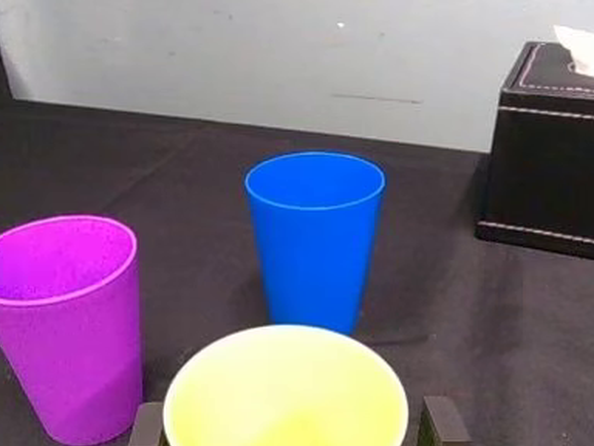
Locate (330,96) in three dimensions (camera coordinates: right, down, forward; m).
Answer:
(0.043, -0.166, 0.830)

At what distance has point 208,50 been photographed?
2.869 ft

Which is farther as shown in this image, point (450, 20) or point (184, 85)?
point (184, 85)

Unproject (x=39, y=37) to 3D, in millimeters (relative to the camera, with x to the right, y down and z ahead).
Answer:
(-419, -300, 986)

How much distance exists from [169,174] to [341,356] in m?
0.35

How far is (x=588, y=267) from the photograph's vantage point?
36.4cm

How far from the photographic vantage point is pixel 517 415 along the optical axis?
0.26 meters

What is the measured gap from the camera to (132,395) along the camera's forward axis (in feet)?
0.81

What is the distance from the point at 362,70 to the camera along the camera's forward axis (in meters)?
0.80

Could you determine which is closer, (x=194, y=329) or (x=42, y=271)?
(x=42, y=271)

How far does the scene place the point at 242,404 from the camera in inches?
7.09

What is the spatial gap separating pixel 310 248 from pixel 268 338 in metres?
0.09

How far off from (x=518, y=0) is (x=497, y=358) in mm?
522

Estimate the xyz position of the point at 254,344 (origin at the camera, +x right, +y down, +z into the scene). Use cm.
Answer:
(-1.3, 3.6, 17.8)

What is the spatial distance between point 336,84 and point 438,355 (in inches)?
22.77

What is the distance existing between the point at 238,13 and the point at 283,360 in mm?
727

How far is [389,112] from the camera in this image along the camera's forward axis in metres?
0.81

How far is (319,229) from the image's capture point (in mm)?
258

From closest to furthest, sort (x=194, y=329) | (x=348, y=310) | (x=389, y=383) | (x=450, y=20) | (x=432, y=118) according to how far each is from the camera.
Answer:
(x=389, y=383) < (x=348, y=310) < (x=194, y=329) < (x=450, y=20) < (x=432, y=118)

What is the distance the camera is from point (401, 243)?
39.1 centimetres

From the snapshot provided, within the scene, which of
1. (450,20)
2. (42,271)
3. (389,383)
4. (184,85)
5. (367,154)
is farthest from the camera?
(184,85)

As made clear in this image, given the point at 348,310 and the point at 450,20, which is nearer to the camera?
the point at 348,310
